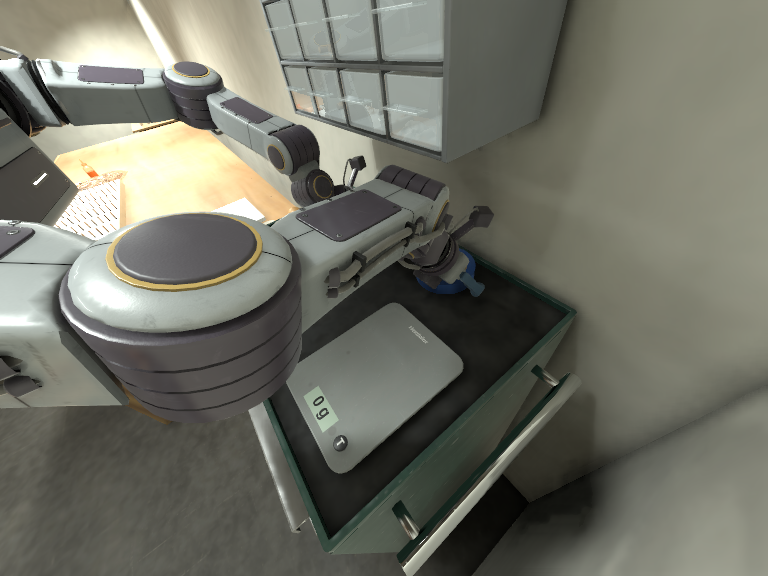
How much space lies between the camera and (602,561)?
305mm

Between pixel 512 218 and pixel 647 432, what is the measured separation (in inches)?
16.22

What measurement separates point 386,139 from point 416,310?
273mm

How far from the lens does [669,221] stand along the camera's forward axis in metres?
0.288

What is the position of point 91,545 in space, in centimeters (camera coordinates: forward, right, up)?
(109.3, -117.6, -103.5)

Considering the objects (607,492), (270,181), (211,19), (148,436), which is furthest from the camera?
(270,181)

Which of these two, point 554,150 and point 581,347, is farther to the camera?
point 581,347

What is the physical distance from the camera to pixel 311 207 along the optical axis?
19.5 cm

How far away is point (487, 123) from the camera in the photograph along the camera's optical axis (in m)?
0.286

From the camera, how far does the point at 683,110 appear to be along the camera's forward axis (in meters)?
0.242

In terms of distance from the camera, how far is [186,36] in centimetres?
164.0

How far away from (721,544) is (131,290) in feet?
1.265

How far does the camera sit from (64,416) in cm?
151.2

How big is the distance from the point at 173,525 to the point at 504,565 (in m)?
1.266

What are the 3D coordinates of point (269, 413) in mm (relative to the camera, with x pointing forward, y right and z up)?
(379, -160, -175)

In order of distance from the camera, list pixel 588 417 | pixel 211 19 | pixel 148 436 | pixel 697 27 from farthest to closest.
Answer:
pixel 148 436 → pixel 211 19 → pixel 588 417 → pixel 697 27

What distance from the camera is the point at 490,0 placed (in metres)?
0.216

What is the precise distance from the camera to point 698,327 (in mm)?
315

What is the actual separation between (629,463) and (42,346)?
69.9 centimetres

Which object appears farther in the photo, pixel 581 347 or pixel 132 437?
pixel 132 437

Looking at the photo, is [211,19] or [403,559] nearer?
[403,559]

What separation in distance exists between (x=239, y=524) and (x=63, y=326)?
4.674 ft

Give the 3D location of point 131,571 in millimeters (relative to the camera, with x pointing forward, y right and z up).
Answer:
(1022, -949, -1066)
